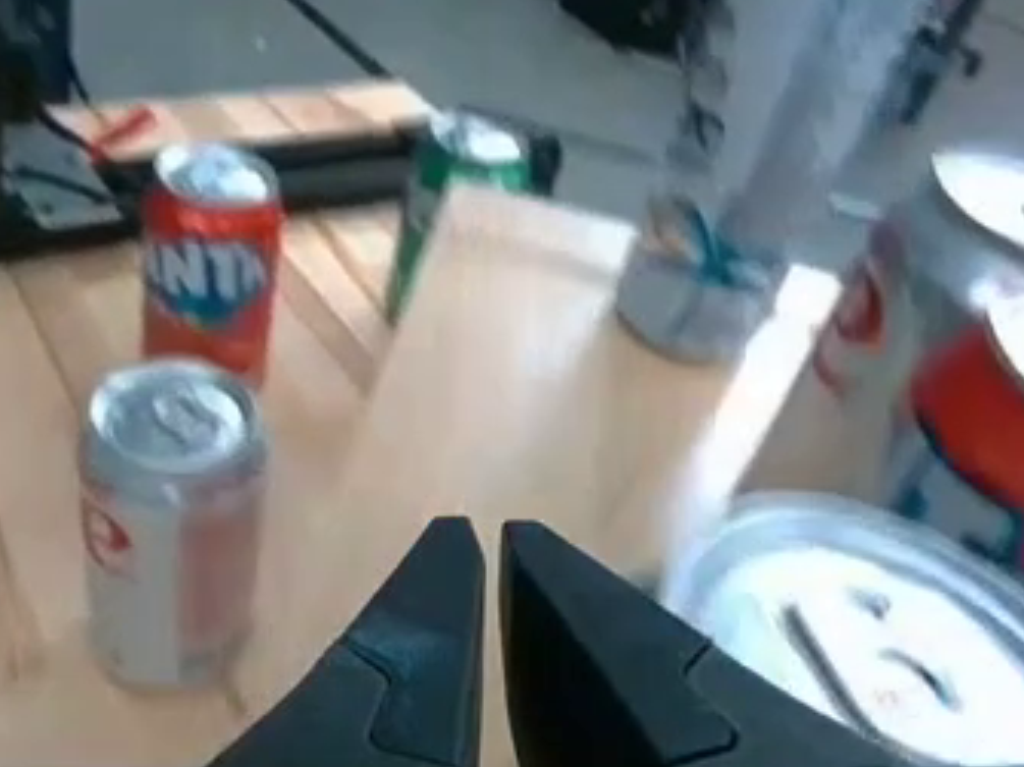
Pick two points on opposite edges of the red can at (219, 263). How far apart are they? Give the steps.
True size ≈ 6.0 cm
Edges: (145, 254), (275, 270)
Size in the image = √((275 − 145)² + (270 − 254)²) = 131 px
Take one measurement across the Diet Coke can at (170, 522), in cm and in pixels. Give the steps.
True size ≈ 5.8 cm
Edges: (84, 522), (258, 522)
Size in the image = 258 − 84 = 174 px
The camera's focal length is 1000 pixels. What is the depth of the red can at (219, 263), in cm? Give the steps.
Depth = focal length × true size / size in the image = 1000 × 6.0 / 131 = 45.8 cm
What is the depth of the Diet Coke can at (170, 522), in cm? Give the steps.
Depth = focal length × true size / size in the image = 1000 × 5.8 / 174 = 33.3 cm
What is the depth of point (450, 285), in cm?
37.7
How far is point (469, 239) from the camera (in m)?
0.406
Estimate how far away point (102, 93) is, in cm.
260.1
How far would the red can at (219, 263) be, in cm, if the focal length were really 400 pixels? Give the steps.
Depth = focal length × true size / size in the image = 400 × 6.0 / 131 = 18.3 cm
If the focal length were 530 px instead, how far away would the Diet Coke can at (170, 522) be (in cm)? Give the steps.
Depth = focal length × true size / size in the image = 530 × 5.8 / 174 = 17.7 cm
